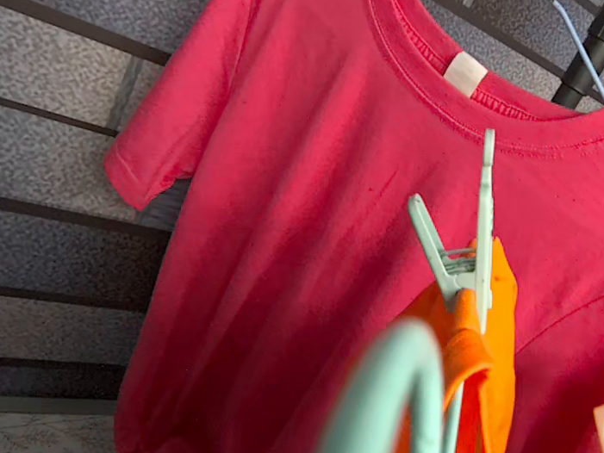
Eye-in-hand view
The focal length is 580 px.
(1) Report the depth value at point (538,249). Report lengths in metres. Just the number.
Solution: 0.389
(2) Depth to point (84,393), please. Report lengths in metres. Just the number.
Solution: 0.742
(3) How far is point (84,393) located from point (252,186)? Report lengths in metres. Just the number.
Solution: 0.365
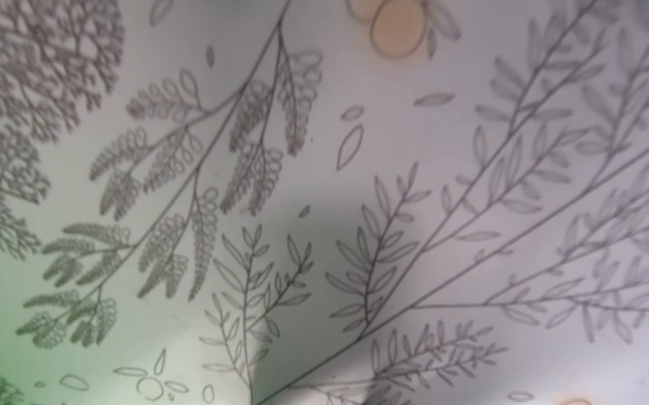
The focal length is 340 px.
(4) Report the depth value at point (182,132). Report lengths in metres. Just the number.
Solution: 0.074
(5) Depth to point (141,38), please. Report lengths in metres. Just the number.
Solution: 0.070
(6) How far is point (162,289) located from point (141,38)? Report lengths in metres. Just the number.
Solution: 0.053
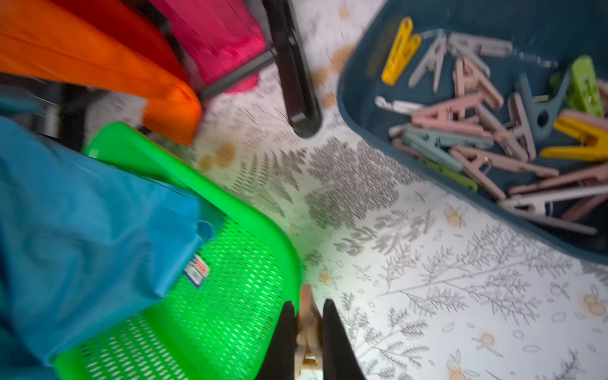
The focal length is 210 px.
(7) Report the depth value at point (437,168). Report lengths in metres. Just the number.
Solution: 0.201
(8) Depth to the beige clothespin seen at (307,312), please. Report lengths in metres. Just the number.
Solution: 0.082
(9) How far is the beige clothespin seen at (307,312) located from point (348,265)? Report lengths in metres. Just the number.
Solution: 0.164
